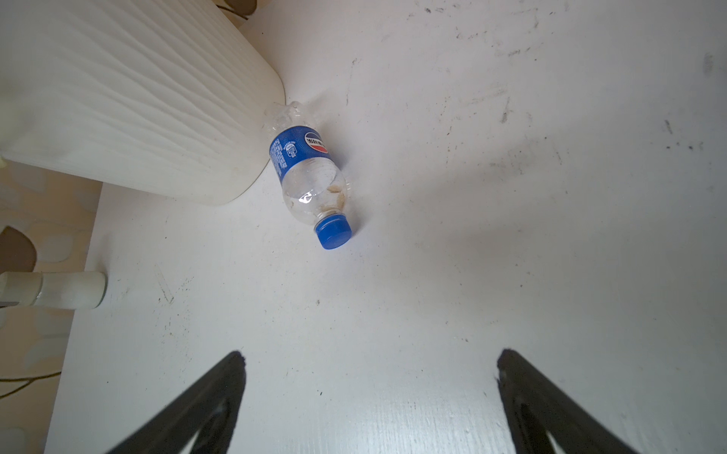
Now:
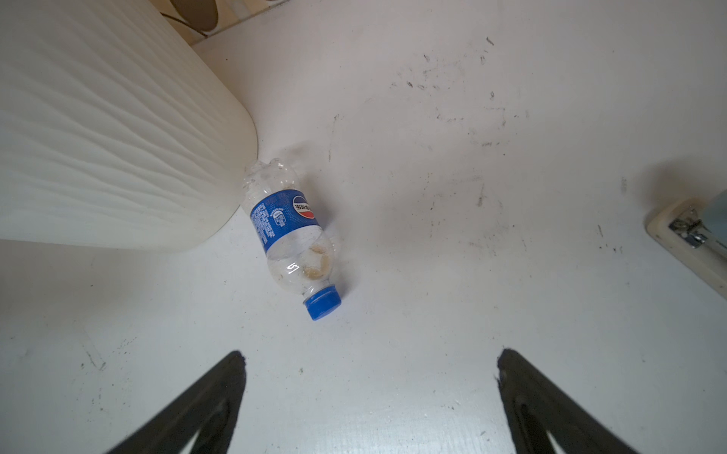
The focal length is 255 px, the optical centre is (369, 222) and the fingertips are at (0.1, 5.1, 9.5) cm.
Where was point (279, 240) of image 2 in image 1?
[291, 169]
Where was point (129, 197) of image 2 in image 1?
[169, 137]
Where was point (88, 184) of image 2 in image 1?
[134, 120]
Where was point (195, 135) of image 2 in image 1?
[221, 83]
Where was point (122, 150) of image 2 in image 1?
[158, 90]
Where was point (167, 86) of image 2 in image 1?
[193, 35]
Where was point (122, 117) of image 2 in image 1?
[155, 59]
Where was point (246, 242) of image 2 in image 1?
[275, 190]
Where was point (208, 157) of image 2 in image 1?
[234, 106]
